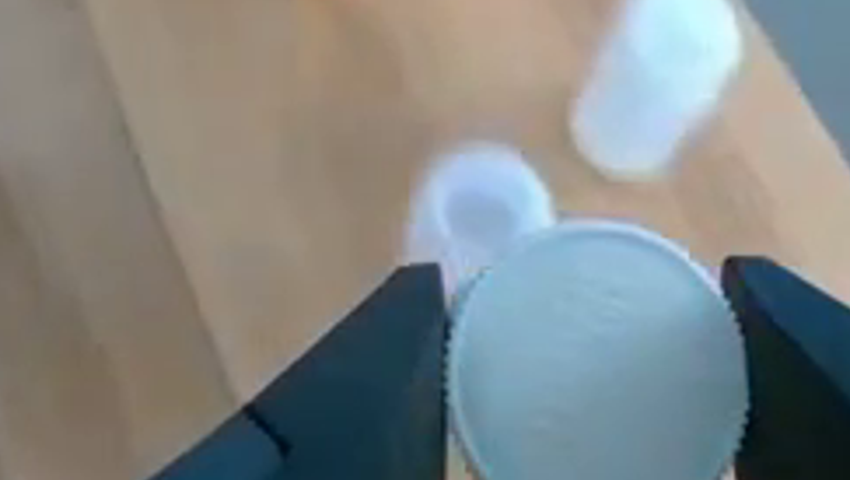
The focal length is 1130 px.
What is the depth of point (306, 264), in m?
0.306
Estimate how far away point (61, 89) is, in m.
0.480
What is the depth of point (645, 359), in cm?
9.8
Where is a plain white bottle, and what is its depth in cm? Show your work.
Pixel: (669, 54)
Endpoints: (599, 50), (715, 108)
Apparent size = sqrt((715 - 599)^2 + (108 - 50)^2) = 130 px
Actual size ≈ 3.5 cm
Depth = focal length * actual size / apparent size = 1130 * 3.5 / 130 = 30.4 cm
